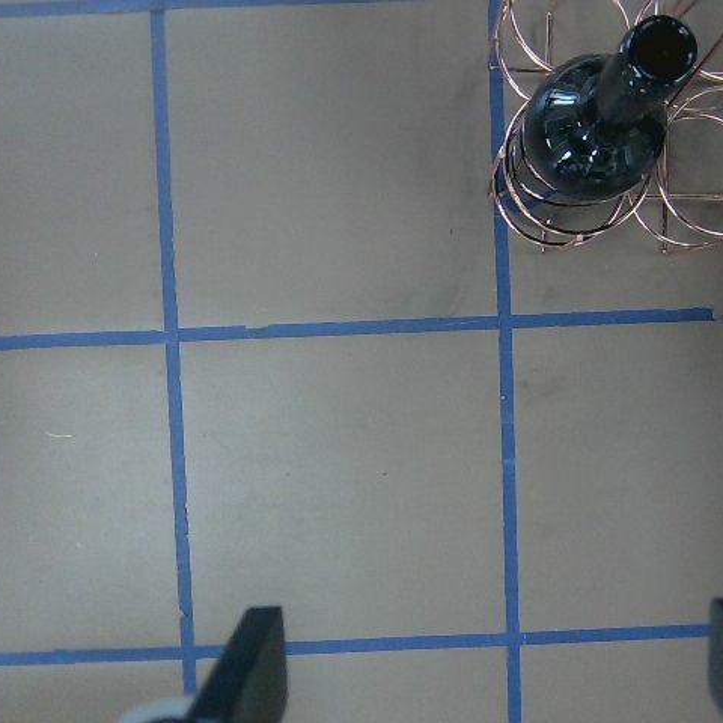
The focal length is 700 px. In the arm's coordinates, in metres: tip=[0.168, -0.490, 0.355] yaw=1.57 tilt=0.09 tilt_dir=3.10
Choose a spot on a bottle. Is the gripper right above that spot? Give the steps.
Bottle: pixel (592, 134)
Spot straight below the gripper: (457, 440)
Gap right in the picture ~ 0.062 m
Gap up in the picture ~ 0.164 m
Picture right, in the arm's axes = (cos(yaw), sin(yaw)) = (cos(1.57), sin(1.57)) = (0.001, 1.000)
Picture up, in the arm's axes = (-sin(yaw), cos(yaw)) = (-1.000, 0.001)
Move = gap right * picture right + gap up * picture up = 0.062 * (0.001, 1.000) + 0.164 * (-1.000, 0.001) = (-0.164, 0.062) m
Target = tip + move = (0.168, -0.490) + (-0.164, 0.062) = (0.004, -0.428) m
Distance to move = sqrt((-0.164)**2 + 0.062**2) = 0.175 m
Lined up (within 0.02 m)? 0.175 >= 0.02, so no
